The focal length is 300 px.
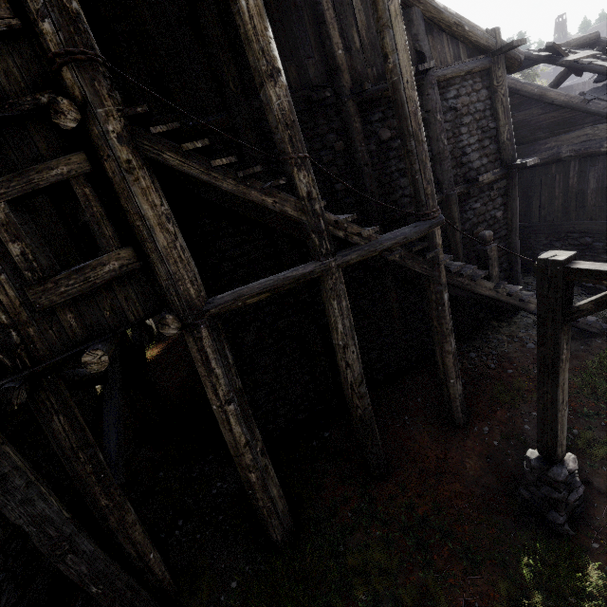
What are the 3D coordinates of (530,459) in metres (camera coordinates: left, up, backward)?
(-3.87, -2.66, -5.17)

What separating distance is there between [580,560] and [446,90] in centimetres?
991

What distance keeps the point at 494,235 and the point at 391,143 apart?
185 inches

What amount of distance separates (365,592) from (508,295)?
21.4 feet

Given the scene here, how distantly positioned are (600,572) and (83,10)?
11.8 meters

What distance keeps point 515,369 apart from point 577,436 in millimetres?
2291

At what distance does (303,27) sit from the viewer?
6.25 metres

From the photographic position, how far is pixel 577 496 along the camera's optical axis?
507cm

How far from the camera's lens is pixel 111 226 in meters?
4.07

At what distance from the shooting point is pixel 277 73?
166 inches

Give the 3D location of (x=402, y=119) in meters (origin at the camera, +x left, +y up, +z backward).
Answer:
(-1.71, 3.16, -5.22)

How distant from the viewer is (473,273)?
664 centimetres

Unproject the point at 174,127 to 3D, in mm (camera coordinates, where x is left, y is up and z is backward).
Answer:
(1659, 2271, -3918)

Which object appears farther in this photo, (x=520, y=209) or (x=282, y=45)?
(x=520, y=209)

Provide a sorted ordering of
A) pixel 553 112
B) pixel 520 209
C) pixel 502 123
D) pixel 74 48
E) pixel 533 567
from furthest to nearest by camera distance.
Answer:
1. pixel 520 209
2. pixel 553 112
3. pixel 502 123
4. pixel 533 567
5. pixel 74 48

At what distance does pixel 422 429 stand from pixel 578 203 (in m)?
9.51

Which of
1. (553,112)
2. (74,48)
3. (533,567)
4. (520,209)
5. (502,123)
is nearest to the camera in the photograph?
(74,48)

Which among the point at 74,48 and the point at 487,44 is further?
the point at 487,44

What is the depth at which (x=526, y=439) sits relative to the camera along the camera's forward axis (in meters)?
6.80

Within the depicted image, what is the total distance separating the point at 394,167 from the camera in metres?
7.77

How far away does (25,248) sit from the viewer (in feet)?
12.3

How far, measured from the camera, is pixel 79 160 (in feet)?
12.4

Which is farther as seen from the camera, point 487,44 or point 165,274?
point 487,44
